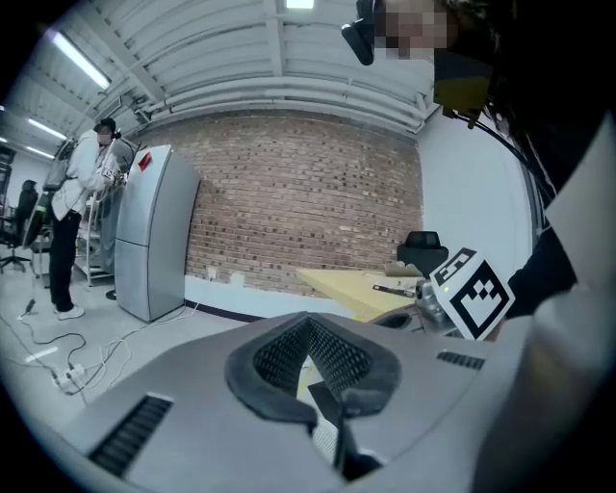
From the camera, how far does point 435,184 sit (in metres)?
1.333

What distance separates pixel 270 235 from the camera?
141.7 centimetres

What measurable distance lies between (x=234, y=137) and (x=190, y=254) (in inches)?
58.20

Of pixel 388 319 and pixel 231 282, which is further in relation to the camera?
pixel 231 282

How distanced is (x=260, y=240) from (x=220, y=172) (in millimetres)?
916

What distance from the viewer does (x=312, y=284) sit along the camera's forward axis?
1.815 feet

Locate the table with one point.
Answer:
[356,286]

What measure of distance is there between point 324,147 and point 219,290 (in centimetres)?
194.3

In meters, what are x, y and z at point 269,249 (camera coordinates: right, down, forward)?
(-0.378, 0.056, 1.412)

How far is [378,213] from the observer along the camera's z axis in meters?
1.483

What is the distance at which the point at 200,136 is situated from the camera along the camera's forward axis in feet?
4.582

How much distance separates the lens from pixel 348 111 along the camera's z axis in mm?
1363

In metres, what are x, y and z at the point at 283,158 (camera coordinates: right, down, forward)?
(-0.258, -0.938, 1.442)

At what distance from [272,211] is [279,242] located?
32.0 cm

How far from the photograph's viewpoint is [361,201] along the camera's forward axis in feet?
4.837

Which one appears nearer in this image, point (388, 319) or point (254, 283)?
point (388, 319)

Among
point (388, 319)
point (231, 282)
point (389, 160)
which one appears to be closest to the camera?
point (388, 319)

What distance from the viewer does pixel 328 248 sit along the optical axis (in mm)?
1444
